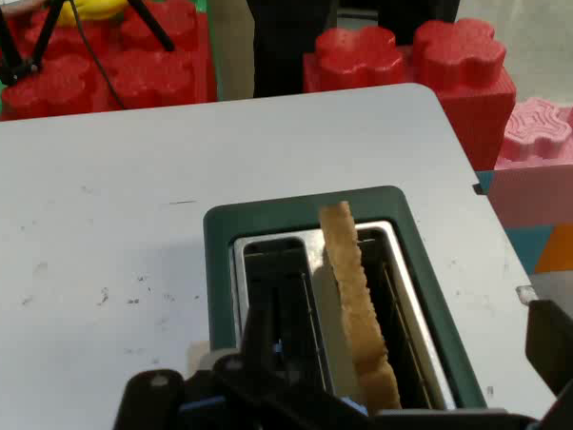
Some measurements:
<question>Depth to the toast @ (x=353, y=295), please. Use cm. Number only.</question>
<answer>25</answer>
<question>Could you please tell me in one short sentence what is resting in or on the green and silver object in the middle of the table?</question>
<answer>A slice of bread is sitting in it.</answer>
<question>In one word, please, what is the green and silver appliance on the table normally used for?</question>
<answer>Toasting</answer>
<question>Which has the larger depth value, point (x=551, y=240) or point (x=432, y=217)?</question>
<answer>point (x=551, y=240)</answer>
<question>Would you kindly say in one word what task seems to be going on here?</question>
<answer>Toasting</answer>
